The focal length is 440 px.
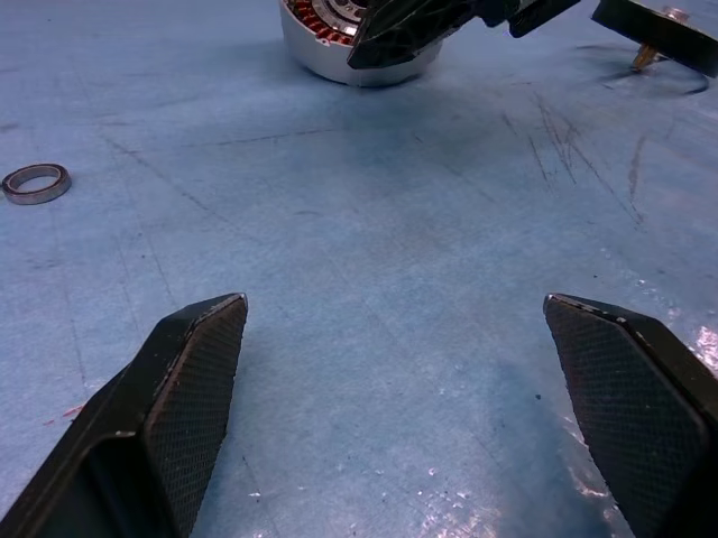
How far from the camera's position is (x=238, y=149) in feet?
0.61

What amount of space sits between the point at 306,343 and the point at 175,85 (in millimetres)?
177

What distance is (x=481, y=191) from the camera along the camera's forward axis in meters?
0.18

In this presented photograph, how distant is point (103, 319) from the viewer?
4.67 inches

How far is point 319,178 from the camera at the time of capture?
0.570 ft

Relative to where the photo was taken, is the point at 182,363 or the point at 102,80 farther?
the point at 102,80

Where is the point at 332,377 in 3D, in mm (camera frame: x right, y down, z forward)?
(-6, 26, 110)

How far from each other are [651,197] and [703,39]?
14.8cm

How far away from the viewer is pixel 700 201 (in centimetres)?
18.1

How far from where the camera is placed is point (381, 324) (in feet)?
0.41

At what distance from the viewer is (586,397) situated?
0.291 ft

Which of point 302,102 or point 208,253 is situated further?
point 302,102

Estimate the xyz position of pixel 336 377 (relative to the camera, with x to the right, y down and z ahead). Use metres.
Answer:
(-0.005, 0.026, 0.111)

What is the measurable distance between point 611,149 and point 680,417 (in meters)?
0.18

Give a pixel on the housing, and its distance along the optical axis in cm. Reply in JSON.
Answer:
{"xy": [327, 45], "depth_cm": 22.2}

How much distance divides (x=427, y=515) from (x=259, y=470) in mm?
36

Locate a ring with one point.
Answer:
[36,182]

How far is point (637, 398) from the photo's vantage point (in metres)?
0.07

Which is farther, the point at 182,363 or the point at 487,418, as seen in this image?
the point at 487,418
